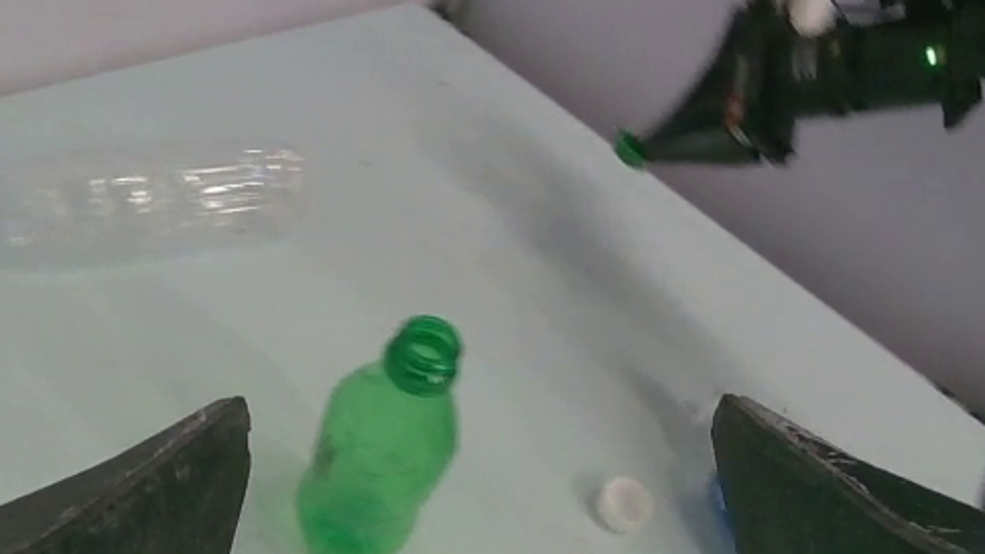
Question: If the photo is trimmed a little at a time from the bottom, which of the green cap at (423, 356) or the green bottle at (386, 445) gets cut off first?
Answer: the green bottle

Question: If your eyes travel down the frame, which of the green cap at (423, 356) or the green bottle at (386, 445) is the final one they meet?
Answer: the green bottle

